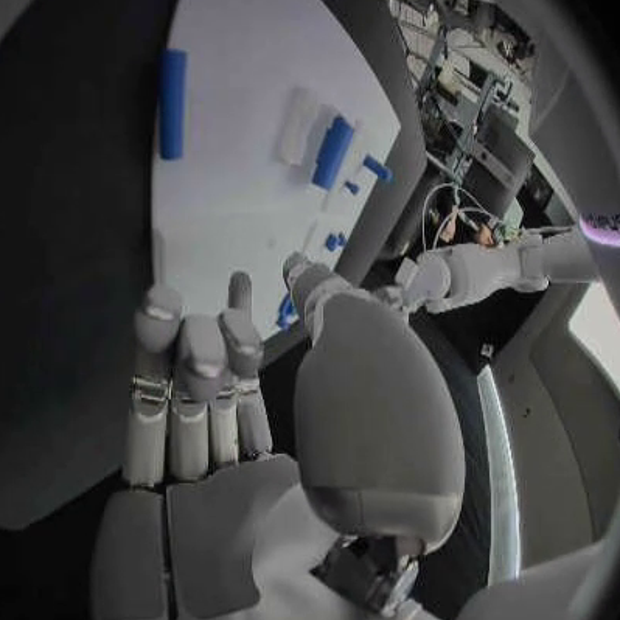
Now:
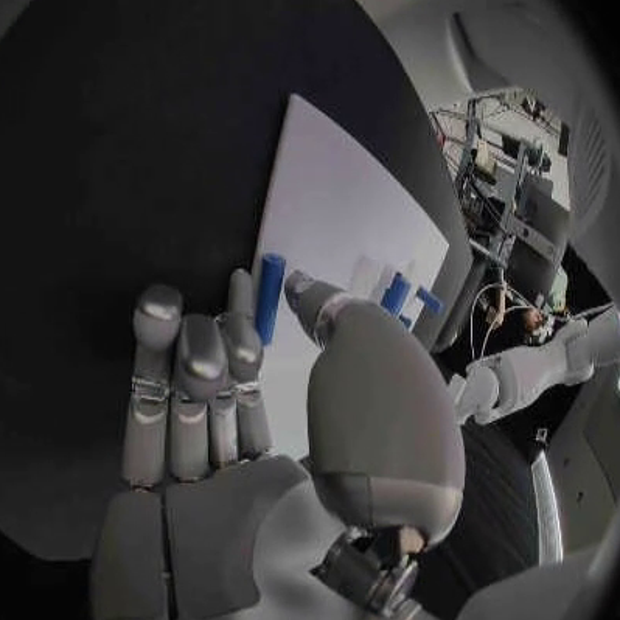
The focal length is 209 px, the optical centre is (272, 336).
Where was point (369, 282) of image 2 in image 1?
[304, 121]
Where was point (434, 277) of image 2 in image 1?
[386, 153]
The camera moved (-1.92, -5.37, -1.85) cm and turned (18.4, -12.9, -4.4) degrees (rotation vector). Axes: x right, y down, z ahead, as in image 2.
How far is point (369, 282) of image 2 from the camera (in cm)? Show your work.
In image 1: (304, 121)
Lens distortion: too large to triangulate
Depth ≈ 18.9 cm
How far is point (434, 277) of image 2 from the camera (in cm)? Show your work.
In image 1: (386, 153)
Lens distortion: too large to triangulate
Depth ≈ 31.9 cm
